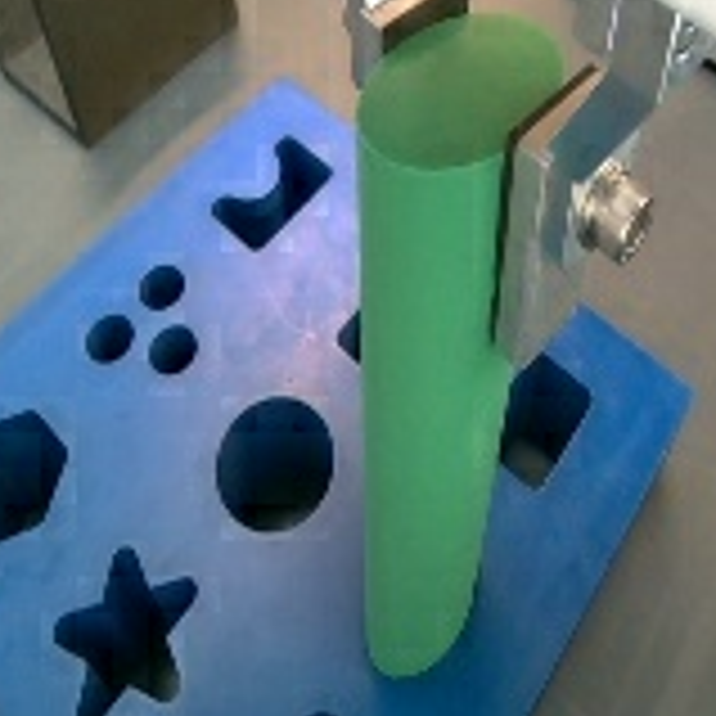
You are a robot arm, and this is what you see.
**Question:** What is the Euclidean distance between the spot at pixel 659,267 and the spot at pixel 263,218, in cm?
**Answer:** about 20.5 cm

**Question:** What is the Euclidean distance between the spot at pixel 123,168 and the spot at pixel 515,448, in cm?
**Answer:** about 24.7 cm

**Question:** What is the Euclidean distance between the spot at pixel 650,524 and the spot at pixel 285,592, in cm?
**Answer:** about 16.3 cm

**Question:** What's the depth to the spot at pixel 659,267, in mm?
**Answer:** about 363 mm

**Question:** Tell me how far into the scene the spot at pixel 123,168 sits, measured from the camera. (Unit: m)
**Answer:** about 0.408 m

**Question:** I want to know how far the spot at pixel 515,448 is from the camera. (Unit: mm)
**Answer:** about 314 mm

